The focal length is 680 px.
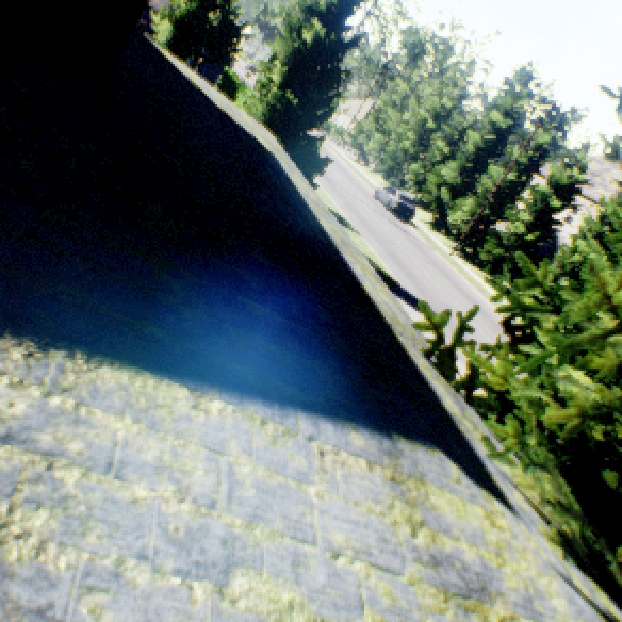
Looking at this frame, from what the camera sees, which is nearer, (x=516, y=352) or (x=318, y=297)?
(x=318, y=297)

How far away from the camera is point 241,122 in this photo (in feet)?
52.2

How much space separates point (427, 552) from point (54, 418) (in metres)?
2.21

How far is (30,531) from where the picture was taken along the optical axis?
2698 mm

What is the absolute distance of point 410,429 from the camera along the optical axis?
4921 millimetres

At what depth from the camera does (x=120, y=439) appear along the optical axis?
329cm

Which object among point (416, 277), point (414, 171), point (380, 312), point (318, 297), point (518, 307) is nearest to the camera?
point (318, 297)

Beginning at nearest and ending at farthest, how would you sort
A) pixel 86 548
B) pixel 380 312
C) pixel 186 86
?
pixel 86 548
pixel 380 312
pixel 186 86

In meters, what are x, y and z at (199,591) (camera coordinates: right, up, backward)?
(-0.47, -1.16, -2.95)

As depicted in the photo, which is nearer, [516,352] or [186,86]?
[516,352]

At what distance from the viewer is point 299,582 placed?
3306 millimetres

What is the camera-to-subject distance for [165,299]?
434 cm

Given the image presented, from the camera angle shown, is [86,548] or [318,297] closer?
[86,548]

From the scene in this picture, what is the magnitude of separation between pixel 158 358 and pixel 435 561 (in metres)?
1.95

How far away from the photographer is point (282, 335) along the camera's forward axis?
191 inches

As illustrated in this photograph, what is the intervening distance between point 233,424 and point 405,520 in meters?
1.19

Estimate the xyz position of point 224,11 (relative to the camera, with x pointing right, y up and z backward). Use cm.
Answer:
(-410, 1424, -3122)

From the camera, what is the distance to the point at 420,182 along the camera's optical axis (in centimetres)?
5795

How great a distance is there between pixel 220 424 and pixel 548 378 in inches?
129

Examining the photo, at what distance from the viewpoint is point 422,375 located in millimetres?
6881

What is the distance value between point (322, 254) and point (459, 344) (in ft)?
6.44

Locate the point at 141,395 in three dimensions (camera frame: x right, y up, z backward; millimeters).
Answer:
(-884, -428, -3593)

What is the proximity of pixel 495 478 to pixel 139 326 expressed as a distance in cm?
322
